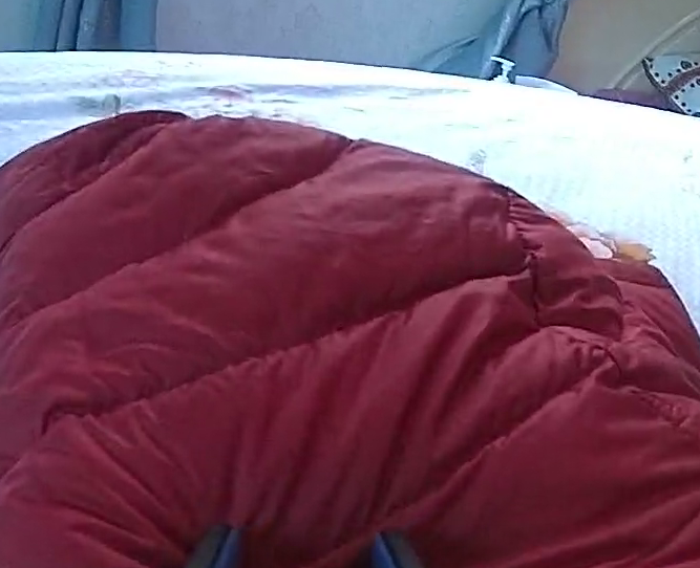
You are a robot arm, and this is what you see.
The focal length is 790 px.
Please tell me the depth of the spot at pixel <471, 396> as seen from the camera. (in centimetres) 16.3 centimetres.
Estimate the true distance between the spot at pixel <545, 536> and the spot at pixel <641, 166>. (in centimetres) 47.0 centimetres.
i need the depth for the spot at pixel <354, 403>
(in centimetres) 15.8 centimetres.
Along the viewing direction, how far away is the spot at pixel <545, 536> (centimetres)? 14.7 centimetres.
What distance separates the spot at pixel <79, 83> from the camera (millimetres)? 463 millimetres.
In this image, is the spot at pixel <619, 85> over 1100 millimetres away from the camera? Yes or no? Yes.
